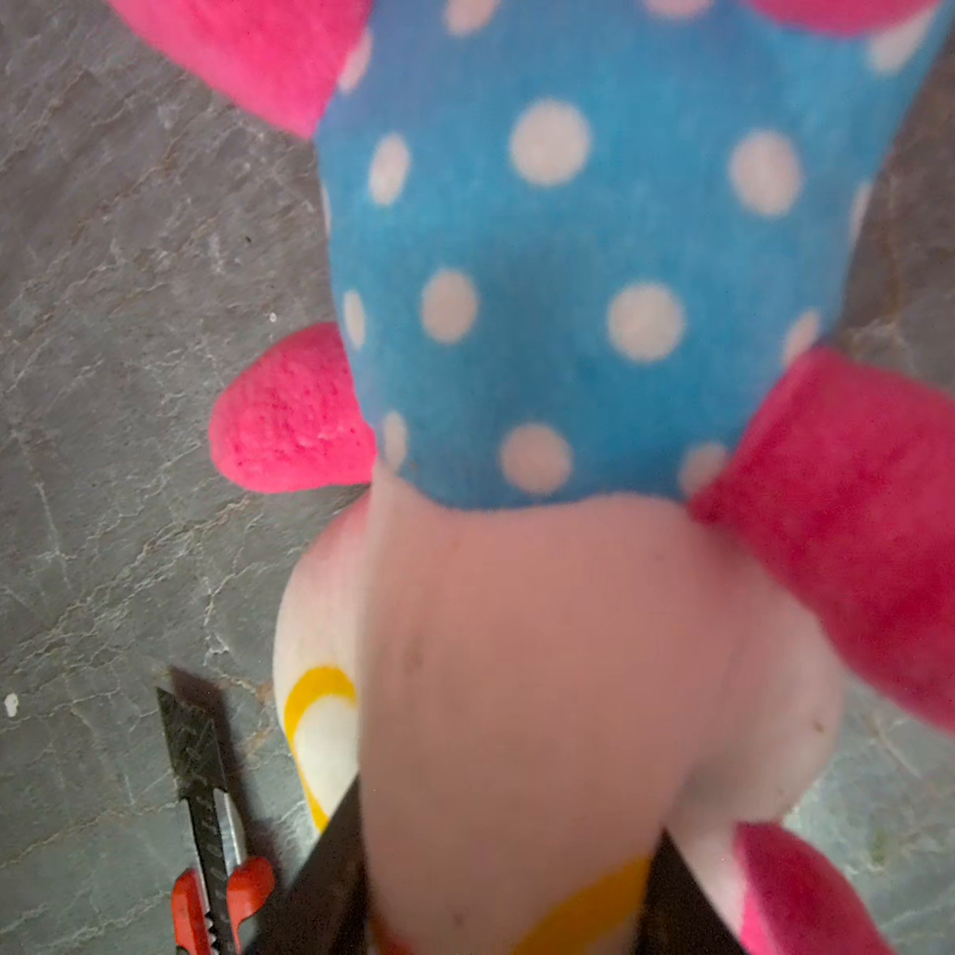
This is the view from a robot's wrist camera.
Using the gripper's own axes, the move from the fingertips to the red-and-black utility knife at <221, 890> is 76 mm left, 88 mm down and 27 mm forward.
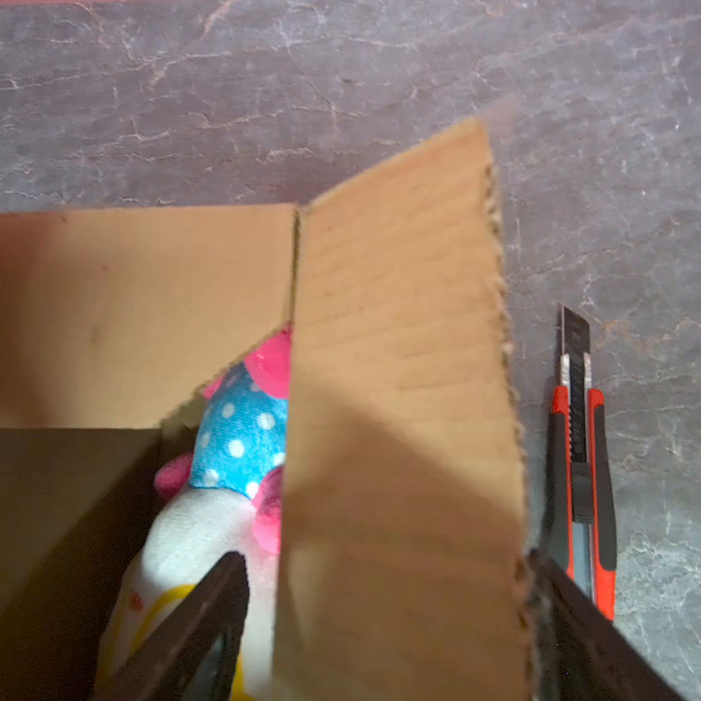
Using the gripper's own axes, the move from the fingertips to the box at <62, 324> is 94 mm left, 37 mm up and 53 mm forward.
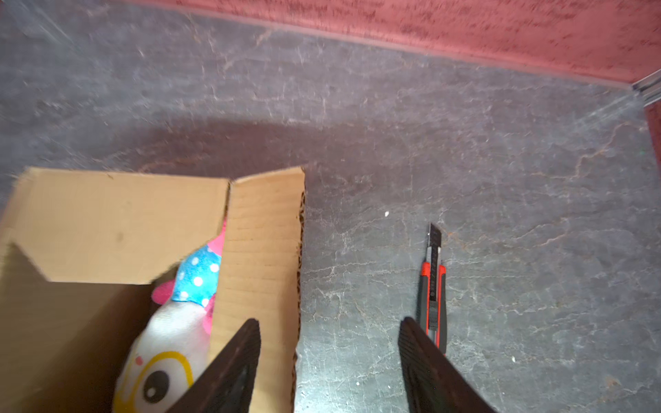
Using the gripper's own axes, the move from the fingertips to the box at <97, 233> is 139 mm left, 6 mm up and 59 mm forward.
